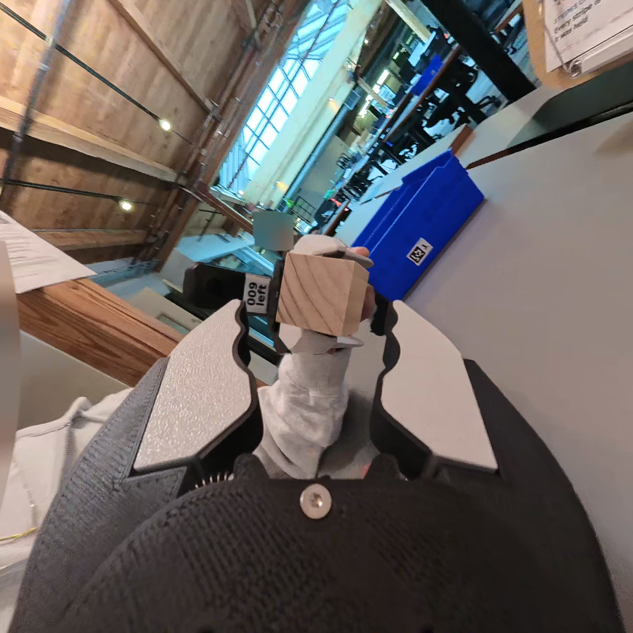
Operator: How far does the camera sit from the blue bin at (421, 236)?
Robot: 0.46 meters
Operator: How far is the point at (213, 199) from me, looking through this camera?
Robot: 4.93 meters
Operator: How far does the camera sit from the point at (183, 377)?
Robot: 0.08 meters
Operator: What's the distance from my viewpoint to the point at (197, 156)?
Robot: 4.67 meters
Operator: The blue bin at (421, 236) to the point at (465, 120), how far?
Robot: 3.84 meters
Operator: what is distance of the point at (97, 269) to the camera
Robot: 4.13 meters
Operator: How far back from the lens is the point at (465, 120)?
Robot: 3.17 meters
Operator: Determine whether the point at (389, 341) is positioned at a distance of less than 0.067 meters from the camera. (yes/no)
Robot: No
